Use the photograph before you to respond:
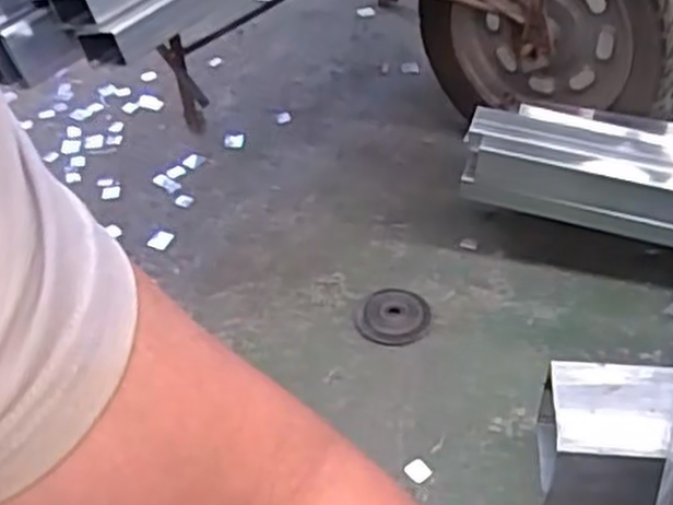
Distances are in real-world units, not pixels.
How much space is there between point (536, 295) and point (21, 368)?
87.8cm

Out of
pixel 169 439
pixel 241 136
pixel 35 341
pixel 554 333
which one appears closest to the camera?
pixel 35 341

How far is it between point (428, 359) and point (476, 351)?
0.06m

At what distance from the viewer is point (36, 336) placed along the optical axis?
8.15 inches

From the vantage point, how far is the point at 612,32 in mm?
1071

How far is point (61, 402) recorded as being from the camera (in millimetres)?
209

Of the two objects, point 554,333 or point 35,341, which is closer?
point 35,341

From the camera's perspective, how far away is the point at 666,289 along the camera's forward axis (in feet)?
3.34

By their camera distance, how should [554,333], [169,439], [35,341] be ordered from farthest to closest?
[554,333] → [169,439] → [35,341]

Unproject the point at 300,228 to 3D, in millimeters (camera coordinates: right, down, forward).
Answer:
(-45, -28, 1151)

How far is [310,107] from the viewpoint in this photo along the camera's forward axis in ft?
4.38

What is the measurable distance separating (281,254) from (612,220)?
1.397 ft

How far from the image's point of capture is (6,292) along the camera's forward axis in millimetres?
203

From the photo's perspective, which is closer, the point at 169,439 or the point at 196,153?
the point at 169,439

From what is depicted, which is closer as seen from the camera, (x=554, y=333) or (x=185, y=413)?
(x=185, y=413)

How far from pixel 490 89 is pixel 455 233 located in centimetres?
23.0

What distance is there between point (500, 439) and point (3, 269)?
741 mm

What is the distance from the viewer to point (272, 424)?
255 millimetres

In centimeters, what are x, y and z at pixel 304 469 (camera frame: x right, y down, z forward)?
(-0.9, 6.7, 25.4)

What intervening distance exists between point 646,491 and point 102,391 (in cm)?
57.8

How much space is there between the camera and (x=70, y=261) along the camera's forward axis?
21.8cm

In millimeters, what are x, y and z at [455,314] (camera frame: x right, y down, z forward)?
(148, 78, 1019)

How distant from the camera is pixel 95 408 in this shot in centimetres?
21.5
